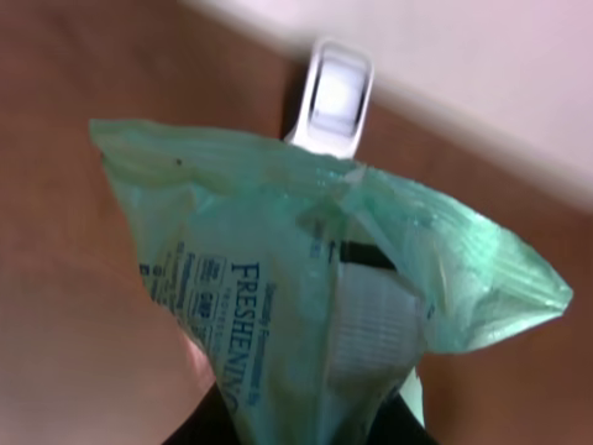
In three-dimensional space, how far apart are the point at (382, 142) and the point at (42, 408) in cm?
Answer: 53.1
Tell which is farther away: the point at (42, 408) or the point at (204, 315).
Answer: point at (42, 408)
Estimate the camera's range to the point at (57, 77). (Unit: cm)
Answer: 41.0
